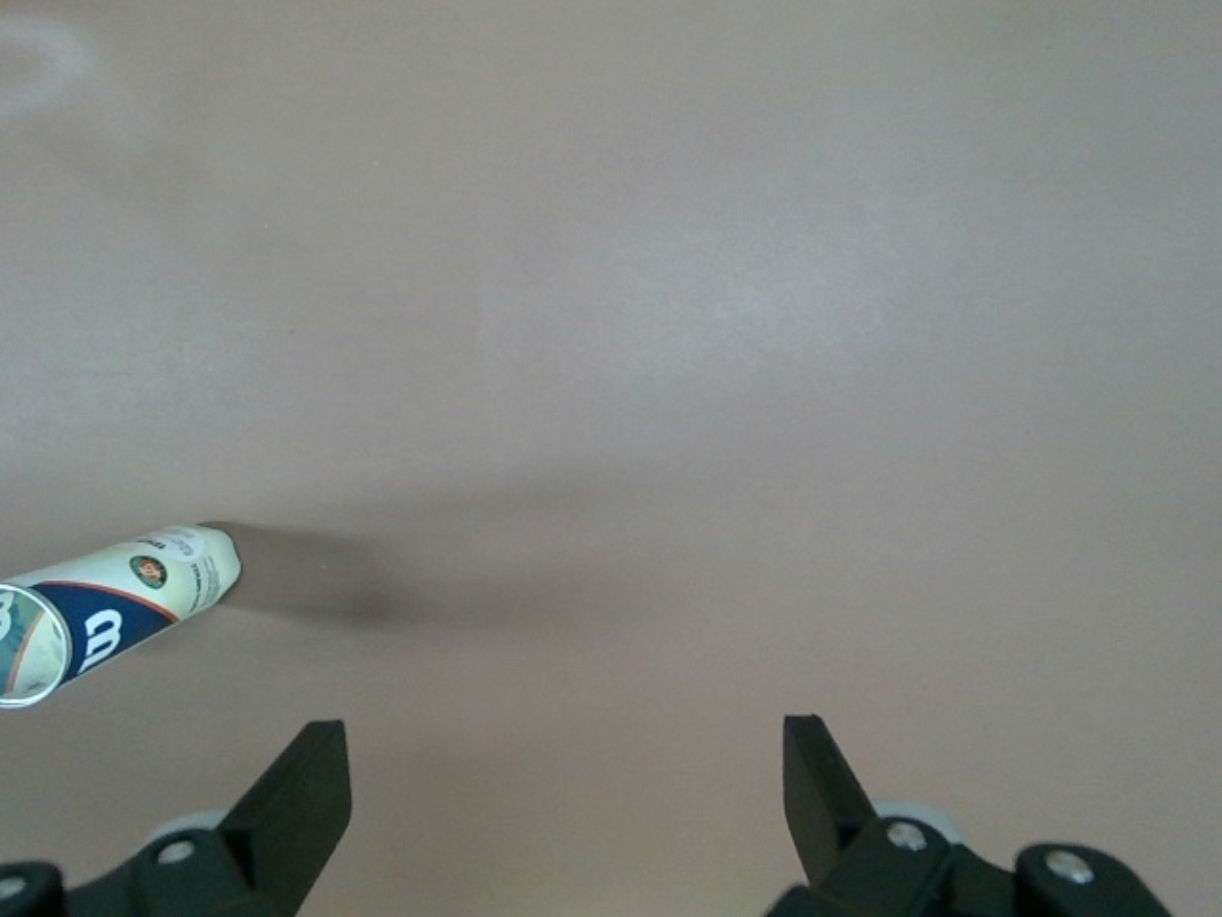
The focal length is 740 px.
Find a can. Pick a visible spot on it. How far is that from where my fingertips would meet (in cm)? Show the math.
Where the fingertips would meet: pixel (566, 730), depth ≈ 16.4 cm
Can: pixel (107, 602), depth ≈ 47.5 cm
Forward = object depth − fingertip depth = 47.5 − 16.4 = 31.1 cm
Right of the fingertips ≈ -31.9 cm
Down from the fingertips ≈ 3.2 cm
Total distance = √(forward² + right² + down²) = √(31.1² + (-31.9)² + 3.2²) = 44.7 cm
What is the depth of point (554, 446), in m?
0.622
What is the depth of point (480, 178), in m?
0.599
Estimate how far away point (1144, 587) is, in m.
0.622
